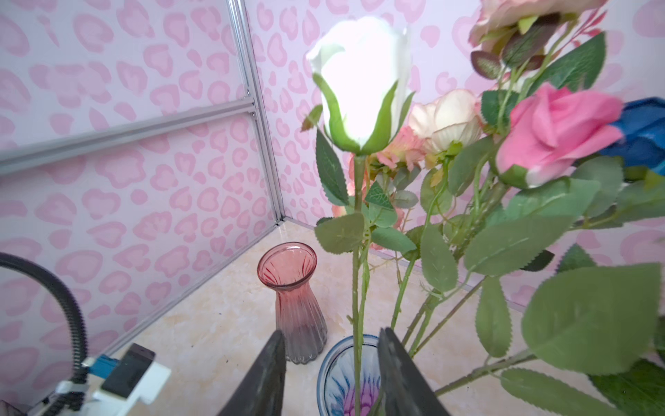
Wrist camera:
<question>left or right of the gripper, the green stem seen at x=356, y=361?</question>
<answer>right</answer>
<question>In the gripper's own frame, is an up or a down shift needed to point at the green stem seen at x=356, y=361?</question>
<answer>down</answer>
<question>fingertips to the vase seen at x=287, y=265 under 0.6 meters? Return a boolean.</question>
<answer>True</answer>
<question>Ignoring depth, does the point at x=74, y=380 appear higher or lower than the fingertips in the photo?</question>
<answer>Lower</answer>
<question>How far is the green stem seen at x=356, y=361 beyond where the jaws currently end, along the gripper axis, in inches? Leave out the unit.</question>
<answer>3.9</answer>
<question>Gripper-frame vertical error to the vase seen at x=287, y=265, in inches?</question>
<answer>down 7.4</answer>
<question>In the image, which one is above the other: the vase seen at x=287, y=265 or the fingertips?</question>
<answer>The vase seen at x=287, y=265</answer>
